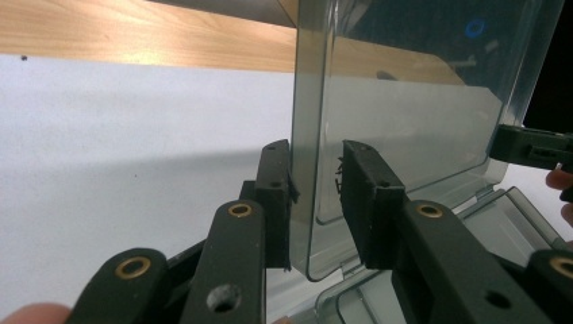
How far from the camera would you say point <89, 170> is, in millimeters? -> 121 millimetres.
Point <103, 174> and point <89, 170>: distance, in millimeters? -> 5 millimetres.
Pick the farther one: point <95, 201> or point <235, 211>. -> Point <95, 201>.
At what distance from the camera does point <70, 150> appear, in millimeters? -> 122 millimetres.
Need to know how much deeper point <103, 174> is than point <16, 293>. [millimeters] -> 32 millimetres.
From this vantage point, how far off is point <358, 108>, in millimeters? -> 125 millimetres.
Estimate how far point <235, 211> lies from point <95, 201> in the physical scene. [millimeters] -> 75 millimetres.
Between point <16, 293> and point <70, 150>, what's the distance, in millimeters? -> 56 millimetres.
